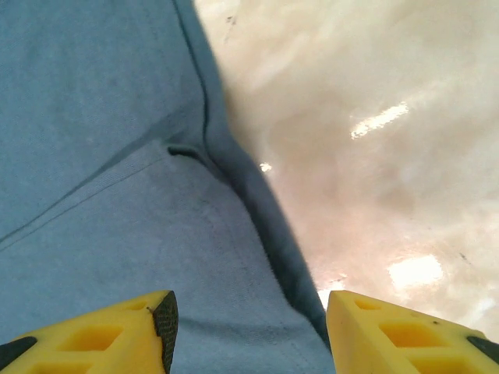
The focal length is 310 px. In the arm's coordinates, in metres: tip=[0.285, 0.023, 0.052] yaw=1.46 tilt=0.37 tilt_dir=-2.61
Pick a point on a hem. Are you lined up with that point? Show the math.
Hem: pixel (273, 227)
Spot straight below the gripper: (272, 254)
Gap right in the image ~ 0.000 m
Gap up in the image ~ 0.013 m
Image right, in the arm's axes = (cos(yaw), sin(yaw)) = (cos(1.46), sin(1.46)) = (0.111, 0.994)
Image up, in the arm's axes = (-sin(yaw), cos(yaw)) = (-0.994, 0.111)
Move = gap right * image right + gap up * image up = 0.000 * (0.111, 0.994) + 0.013 * (-0.994, 0.111) = (-0.013, 0.001) m
New position = tip + move = (0.285, 0.023) + (-0.013, 0.001) = (0.272, 0.024) m
Distance to move = sqrt((-0.013)**2 + 0.001**2) = 0.013 m
Lined up (within 0.02 m)? 0.013 < 0.02, so yes
